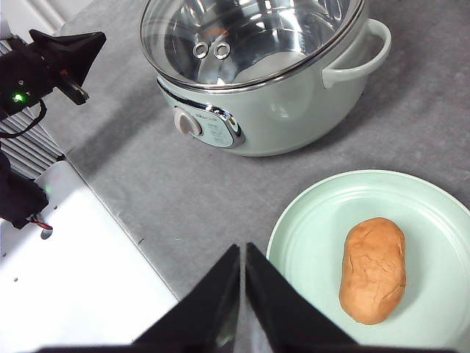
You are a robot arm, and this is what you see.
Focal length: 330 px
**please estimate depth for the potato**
27.2 centimetres.

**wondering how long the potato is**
8.8 centimetres.

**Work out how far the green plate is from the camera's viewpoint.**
29.0 centimetres.

